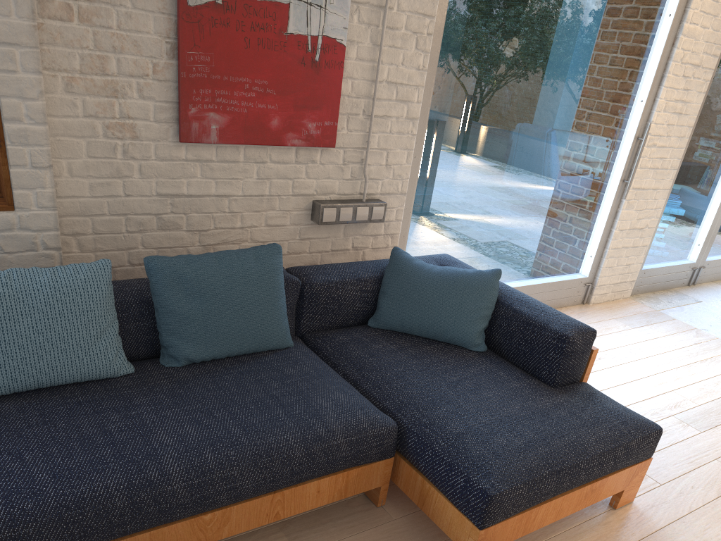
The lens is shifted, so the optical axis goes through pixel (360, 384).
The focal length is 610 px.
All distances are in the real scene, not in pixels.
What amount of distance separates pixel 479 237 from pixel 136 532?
2.89 meters

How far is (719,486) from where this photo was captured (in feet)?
9.35

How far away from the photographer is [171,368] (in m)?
2.27

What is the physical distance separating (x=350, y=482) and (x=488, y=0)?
8.43 feet

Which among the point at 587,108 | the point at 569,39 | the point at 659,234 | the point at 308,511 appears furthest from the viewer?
the point at 659,234

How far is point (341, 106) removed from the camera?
2.85 m

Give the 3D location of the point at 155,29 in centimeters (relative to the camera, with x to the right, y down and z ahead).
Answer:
(-76, -132, 228)

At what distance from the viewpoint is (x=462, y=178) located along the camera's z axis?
3.59m

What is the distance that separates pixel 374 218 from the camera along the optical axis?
3158 millimetres

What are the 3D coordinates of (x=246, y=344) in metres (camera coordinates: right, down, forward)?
(-0.44, -0.16, 2.40)

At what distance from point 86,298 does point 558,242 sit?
133 inches

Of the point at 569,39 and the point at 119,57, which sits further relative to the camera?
the point at 569,39

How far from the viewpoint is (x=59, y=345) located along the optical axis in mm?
2004

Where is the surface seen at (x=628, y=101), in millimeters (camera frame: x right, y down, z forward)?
(1780, -1885, 4078)

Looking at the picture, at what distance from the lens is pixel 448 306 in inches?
108

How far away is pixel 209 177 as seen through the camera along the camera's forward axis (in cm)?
266

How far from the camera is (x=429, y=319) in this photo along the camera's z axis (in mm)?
2760

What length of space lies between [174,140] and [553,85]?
7.72 feet

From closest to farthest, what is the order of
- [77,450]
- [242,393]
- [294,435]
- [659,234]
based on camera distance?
[77,450] → [294,435] → [242,393] → [659,234]

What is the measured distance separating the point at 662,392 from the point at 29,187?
11.1ft

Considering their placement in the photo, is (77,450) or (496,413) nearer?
(77,450)

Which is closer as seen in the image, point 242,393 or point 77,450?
point 77,450

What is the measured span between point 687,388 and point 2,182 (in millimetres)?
3680
